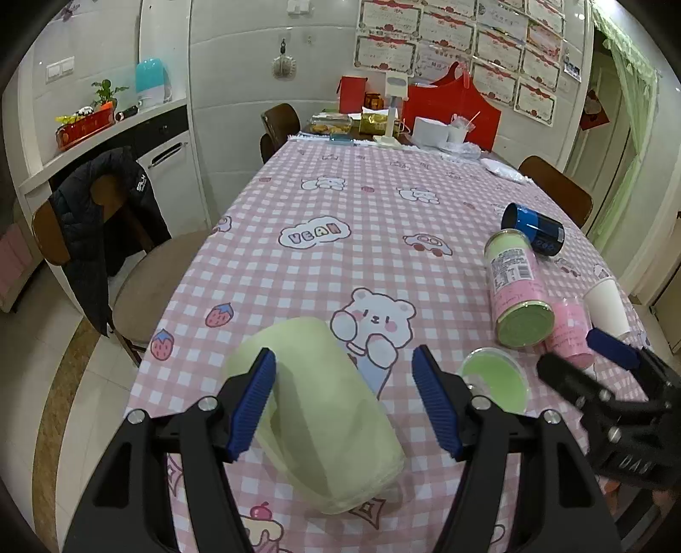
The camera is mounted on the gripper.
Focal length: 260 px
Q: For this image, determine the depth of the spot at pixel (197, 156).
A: 117.8 cm
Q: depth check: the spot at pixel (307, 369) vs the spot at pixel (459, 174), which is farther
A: The spot at pixel (459, 174)
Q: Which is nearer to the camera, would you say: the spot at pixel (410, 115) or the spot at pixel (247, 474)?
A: The spot at pixel (247, 474)
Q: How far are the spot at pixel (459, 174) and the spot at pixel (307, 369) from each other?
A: 64.5 cm
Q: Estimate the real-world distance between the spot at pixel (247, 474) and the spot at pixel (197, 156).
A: 153.5 cm
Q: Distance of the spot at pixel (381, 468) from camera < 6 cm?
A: Nope
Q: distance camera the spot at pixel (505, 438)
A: 5.5 cm
